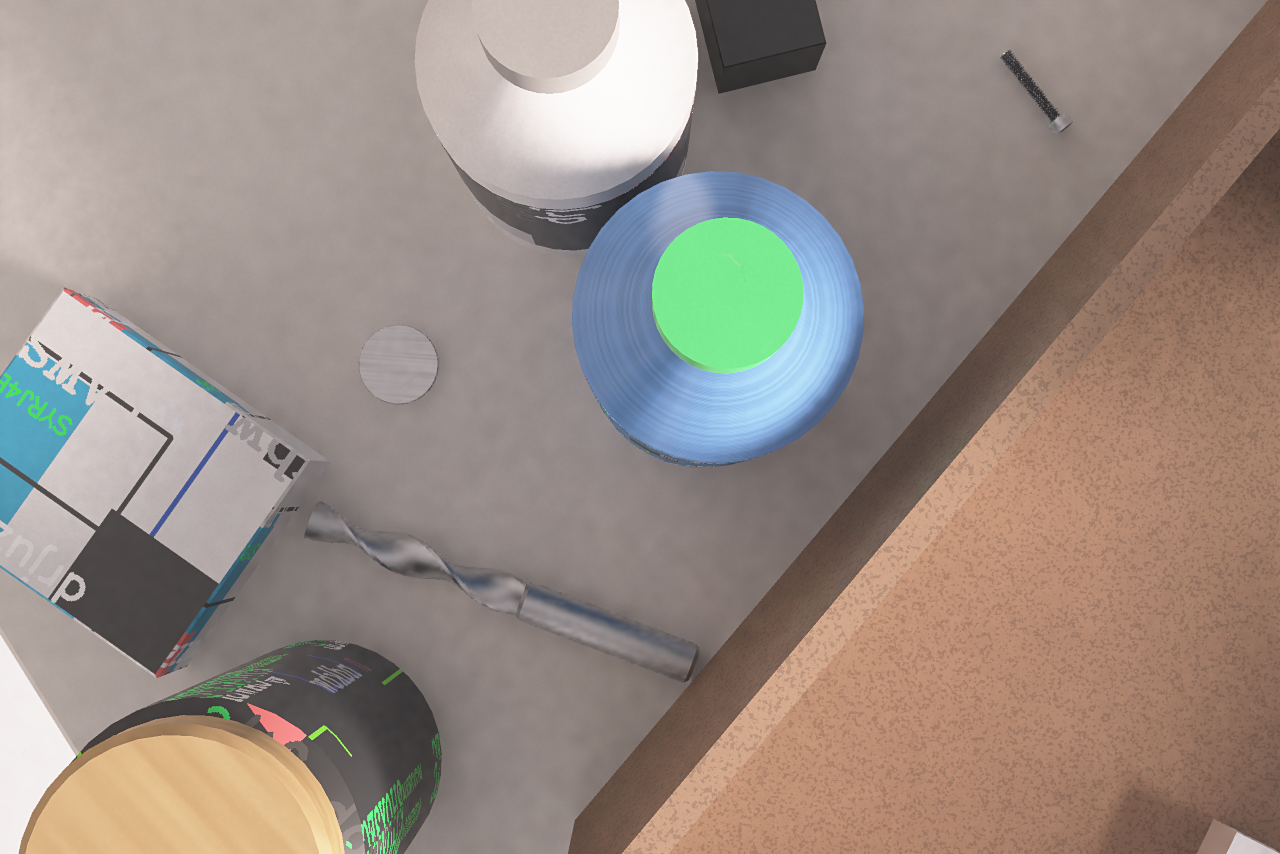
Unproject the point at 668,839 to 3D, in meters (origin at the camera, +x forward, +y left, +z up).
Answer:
(0.336, -0.006, -0.086)

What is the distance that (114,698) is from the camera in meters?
0.457

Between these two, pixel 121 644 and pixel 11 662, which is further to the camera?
pixel 11 662

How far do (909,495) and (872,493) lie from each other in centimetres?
5.9

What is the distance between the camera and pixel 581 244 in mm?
437

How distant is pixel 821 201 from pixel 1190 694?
0.569 ft

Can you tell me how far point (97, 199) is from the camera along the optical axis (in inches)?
18.22

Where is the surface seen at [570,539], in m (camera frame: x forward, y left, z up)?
(0.459, 0.020, -0.032)

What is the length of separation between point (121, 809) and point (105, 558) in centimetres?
13.4

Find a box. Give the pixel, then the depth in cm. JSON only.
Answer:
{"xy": [136, 483], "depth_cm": 43.0}

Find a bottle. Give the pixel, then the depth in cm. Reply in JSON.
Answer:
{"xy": [558, 107], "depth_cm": 34.8}

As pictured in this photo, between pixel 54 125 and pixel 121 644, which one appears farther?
pixel 54 125

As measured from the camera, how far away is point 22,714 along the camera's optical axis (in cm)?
135.4

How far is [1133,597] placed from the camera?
455mm

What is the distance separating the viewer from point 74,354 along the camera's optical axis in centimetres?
43.1

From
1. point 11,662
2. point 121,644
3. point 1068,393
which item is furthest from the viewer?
point 11,662

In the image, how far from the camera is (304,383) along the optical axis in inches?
18.13

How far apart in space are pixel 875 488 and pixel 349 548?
0.150 m

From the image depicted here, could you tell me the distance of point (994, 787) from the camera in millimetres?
453
